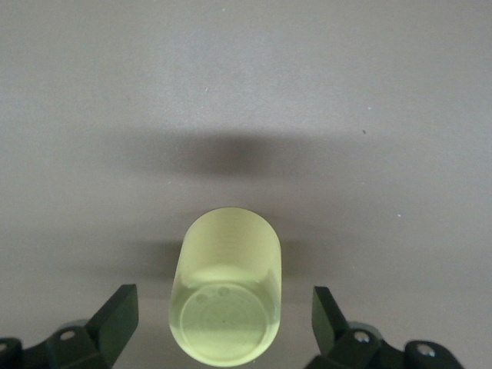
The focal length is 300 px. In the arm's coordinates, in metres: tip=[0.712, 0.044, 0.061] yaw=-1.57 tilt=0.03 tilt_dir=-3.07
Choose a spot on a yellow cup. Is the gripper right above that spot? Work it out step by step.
Yellow cup: at (224, 311)
Spot straight below the gripper: (228, 293)
Gap right in the image ≈ 0.000 m
Gap up in the image ≈ 0.000 m
Image right, in the arm's axes = (cos(yaw), sin(yaw)) = (cos(-1.57), sin(-1.57)) = (0.001, -1.000)
Image up, in the arm's axes = (-sin(yaw), cos(yaw)) = (1.000, 0.001)
Move = gap right × image right + gap up × image up = 0.000 × (0.001, -1.000) + 0.000 × (1.000, 0.001) = (0.000, 0.000) m
Goal = tip + move = (0.712, 0.044) + (0.000, 0.000) = (0.712, 0.044) m
Distance to move = √(0.000² + 0.000²) = 0.000 m
Lined up (within 0.02 m)? 0.000 < 0.02, so yes
